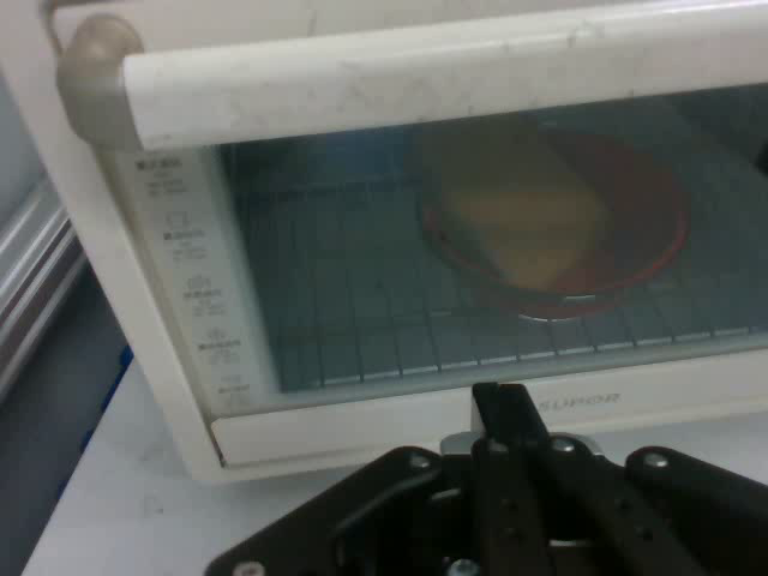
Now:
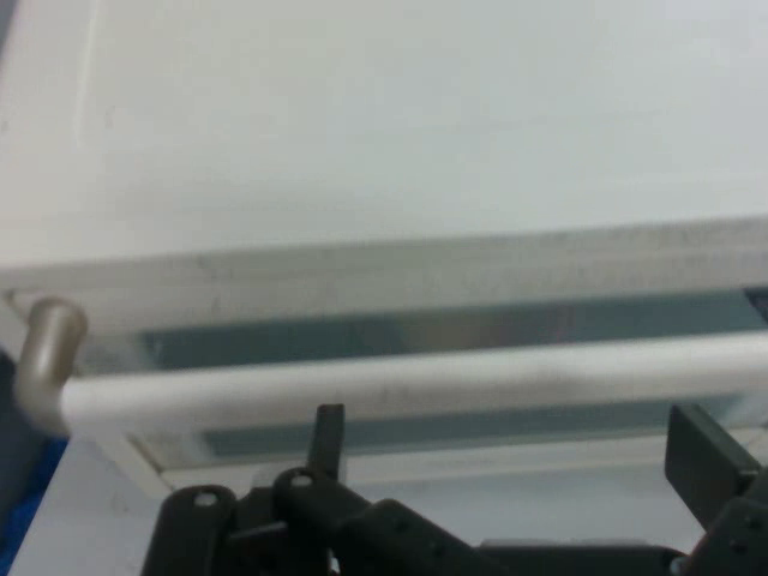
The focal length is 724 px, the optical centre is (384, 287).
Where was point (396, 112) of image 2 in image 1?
out of view
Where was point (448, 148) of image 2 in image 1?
out of view
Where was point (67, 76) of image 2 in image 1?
out of view
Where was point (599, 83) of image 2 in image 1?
out of view
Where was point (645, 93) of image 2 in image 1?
out of view
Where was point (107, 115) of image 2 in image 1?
out of view
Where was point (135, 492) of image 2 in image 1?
[170, 492]
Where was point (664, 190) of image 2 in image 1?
out of view
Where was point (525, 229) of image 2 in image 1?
out of view
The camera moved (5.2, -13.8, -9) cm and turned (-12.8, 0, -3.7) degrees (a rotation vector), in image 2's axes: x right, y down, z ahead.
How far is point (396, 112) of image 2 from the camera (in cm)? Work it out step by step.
Same point in image 1: out of view, so can't triangulate
Estimated depth: about 30.7 cm
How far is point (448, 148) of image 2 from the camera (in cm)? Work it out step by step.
Same point in image 1: out of view, so can't triangulate
Estimated depth: about 29.6 cm
